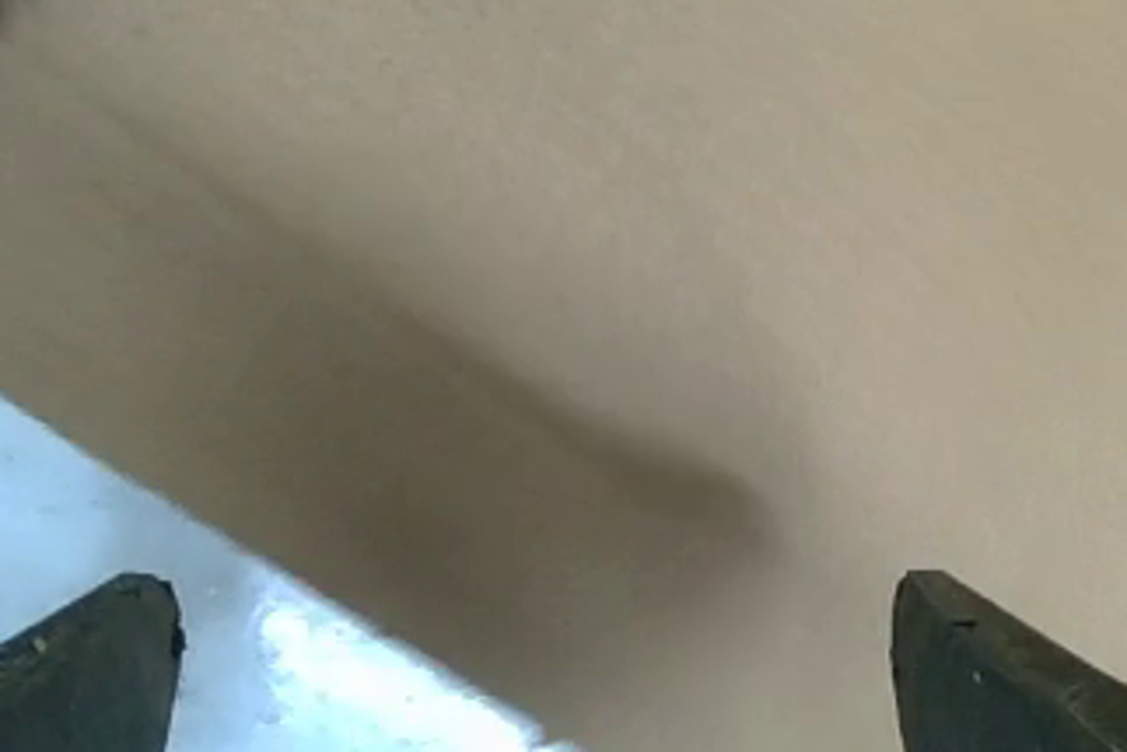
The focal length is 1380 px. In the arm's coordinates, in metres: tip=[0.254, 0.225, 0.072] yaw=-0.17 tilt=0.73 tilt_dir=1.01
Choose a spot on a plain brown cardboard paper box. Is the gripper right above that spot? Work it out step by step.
Plain brown cardboard paper box: pixel (656, 117)
Where the gripper would land: (486, 560)
Offset right in the picture ≈ 0.022 m
Offset up in the picture ≈ 0.051 m
Picture right, in the arm's axes = (cos(yaw), sin(yaw)) = (cos(-0.17), sin(-0.17)) = (0.986, -0.169)
Picture up, in the arm's axes = (-sin(yaw), cos(yaw)) = (0.169, 0.986)
Move = offset right × picture right + offset up × picture up = 0.022 × (0.986, -0.169) + 0.051 × (0.169, 0.986) = (0.030, 0.047) m
Goal = tip + move = (0.254, 0.225) + (0.030, 0.047) = (0.284, 0.272) m
Distance to move = √(0.030² + 0.047²) = 0.056 m
Lined up (within 0.02 m)? 0.056 ≥ 0.02, so no
